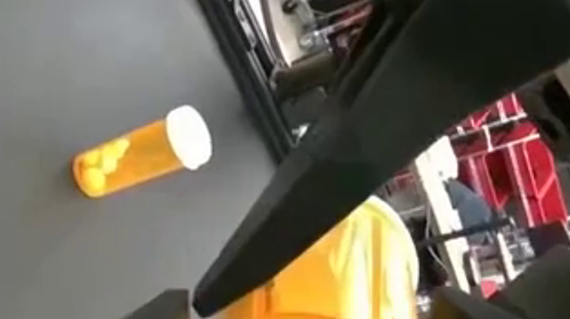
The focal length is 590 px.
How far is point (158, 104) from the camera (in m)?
0.364
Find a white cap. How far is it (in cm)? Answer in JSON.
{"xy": [189, 140], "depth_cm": 25.8}
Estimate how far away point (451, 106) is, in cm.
9.0
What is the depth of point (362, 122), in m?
0.093
